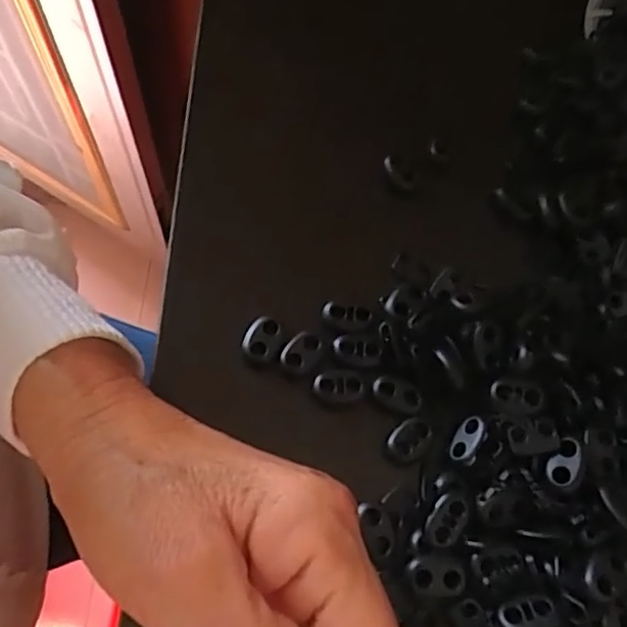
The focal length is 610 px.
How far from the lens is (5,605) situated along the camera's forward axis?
314 millimetres

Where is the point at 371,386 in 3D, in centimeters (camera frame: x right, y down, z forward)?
(2.3, 2.9, 24.4)

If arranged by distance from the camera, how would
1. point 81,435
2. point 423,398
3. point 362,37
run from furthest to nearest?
point 362,37 > point 423,398 > point 81,435

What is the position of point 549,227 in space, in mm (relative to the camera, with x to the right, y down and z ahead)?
(107, -39, 274)

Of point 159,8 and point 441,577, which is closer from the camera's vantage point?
point 441,577

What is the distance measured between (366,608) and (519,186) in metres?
0.211

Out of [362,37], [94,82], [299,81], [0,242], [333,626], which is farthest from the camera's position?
[94,82]

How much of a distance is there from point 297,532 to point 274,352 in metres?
0.098

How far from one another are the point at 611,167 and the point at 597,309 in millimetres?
68

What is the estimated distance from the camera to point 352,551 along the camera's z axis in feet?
0.524

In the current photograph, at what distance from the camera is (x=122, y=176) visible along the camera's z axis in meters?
0.746

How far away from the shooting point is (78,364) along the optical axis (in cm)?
18.8

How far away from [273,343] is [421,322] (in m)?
0.060

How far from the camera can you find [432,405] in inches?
9.43

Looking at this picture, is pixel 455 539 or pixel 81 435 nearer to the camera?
pixel 81 435

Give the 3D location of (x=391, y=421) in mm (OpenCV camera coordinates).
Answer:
(31, 43, 241)

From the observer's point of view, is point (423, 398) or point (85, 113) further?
point (85, 113)

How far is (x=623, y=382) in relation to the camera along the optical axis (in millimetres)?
248

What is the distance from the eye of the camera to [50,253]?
22.5cm

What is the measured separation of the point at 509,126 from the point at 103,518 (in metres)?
0.254

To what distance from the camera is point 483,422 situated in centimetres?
23.2

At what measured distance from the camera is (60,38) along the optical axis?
55.6 centimetres

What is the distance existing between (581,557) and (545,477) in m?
0.029
